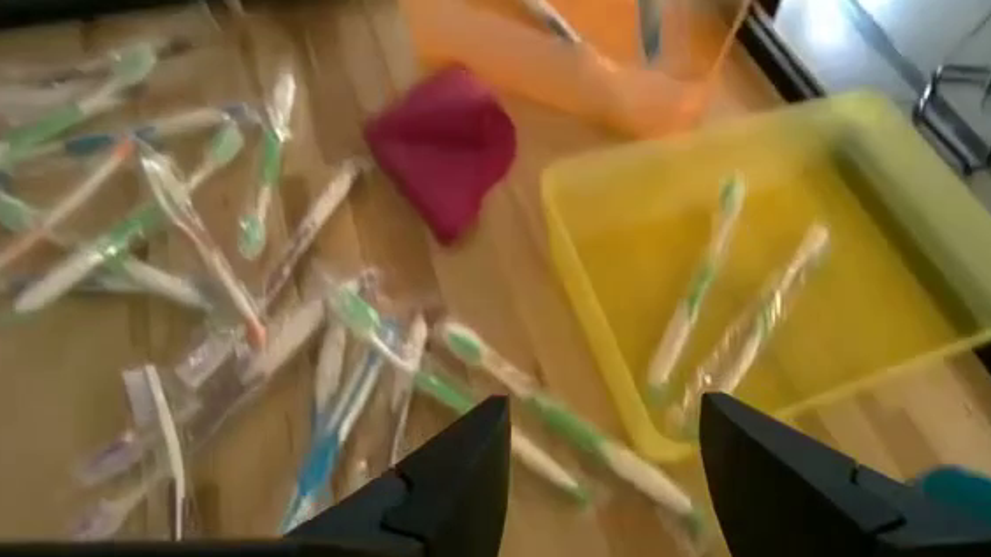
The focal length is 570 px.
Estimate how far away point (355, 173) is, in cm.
40.7
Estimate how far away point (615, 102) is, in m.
0.42
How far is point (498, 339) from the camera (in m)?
0.35
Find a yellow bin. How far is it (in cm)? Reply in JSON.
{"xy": [926, 287], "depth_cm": 38.3}
